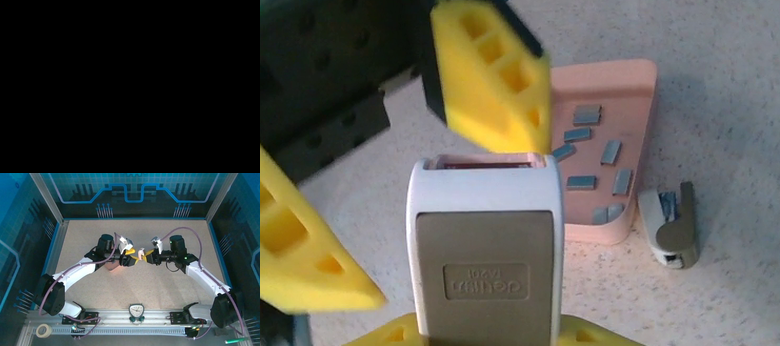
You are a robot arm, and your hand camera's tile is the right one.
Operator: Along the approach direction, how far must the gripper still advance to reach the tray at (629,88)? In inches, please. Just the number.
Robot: 13.5
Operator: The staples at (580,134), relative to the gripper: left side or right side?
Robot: right
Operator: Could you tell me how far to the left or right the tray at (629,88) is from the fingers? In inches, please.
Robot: 5.4 to the right
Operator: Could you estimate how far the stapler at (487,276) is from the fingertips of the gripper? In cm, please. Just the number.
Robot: 2.6
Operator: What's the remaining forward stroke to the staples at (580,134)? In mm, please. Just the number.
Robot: 324
